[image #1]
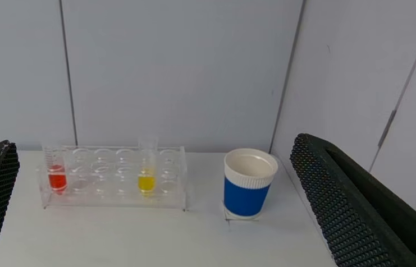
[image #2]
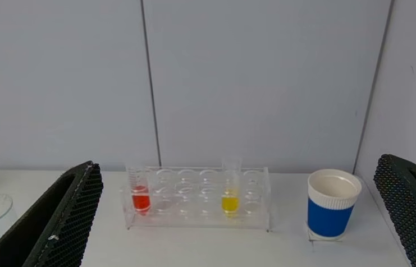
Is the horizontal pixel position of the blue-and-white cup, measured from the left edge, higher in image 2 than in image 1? yes
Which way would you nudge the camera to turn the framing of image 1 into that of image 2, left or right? left
